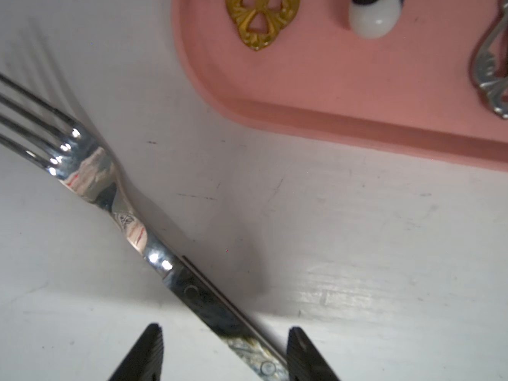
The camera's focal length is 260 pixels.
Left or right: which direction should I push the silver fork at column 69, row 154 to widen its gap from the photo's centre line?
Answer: left
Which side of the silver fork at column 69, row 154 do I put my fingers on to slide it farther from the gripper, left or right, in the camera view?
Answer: right
